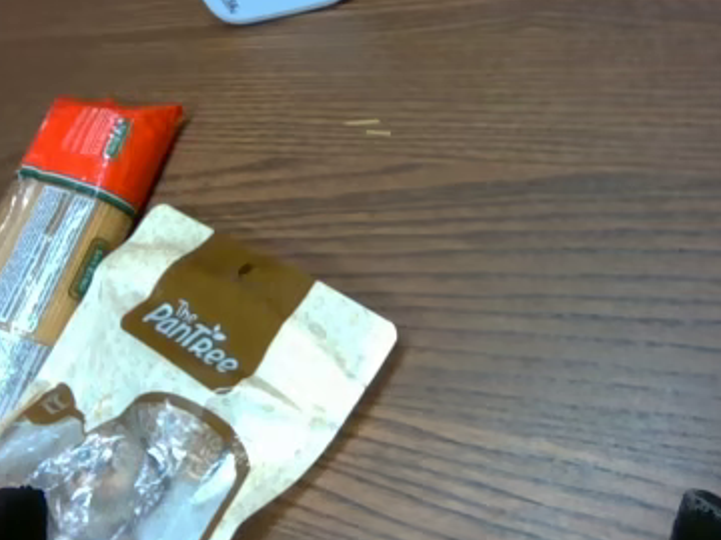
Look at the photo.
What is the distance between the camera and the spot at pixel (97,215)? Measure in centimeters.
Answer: 33.4 cm.
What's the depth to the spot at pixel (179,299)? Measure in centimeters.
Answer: 29.4 cm.
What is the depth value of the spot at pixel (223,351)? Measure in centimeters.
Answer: 27.7 cm.
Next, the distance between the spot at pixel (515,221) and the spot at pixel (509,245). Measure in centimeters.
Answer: 1.2 cm.
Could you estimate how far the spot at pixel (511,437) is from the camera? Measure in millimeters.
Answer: 255 mm.
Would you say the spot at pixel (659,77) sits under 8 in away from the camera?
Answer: Nope.
